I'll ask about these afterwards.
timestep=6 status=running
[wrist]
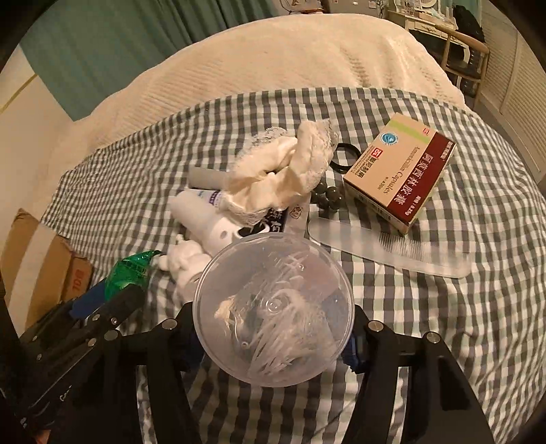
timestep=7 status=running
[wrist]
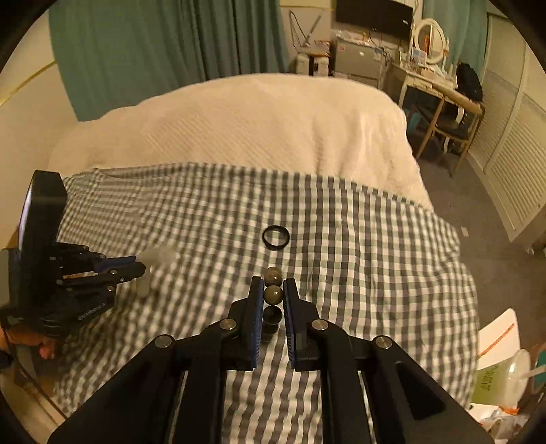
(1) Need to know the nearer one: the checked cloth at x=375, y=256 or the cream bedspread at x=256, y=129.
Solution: The checked cloth sits closer.
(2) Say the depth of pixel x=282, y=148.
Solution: The depth is 364 mm.
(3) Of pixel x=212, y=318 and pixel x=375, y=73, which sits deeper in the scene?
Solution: Pixel x=375, y=73, by depth.
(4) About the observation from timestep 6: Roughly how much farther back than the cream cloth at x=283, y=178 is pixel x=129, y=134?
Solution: Approximately 182 mm.
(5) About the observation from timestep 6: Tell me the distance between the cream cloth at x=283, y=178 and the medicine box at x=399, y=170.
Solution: Just about 97 mm.
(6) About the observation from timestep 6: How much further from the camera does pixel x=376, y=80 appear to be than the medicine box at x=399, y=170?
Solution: The gap is 75 mm.
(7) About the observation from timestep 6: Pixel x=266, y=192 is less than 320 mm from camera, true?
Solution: Yes
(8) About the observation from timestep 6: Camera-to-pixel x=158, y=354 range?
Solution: The depth is 56 mm.
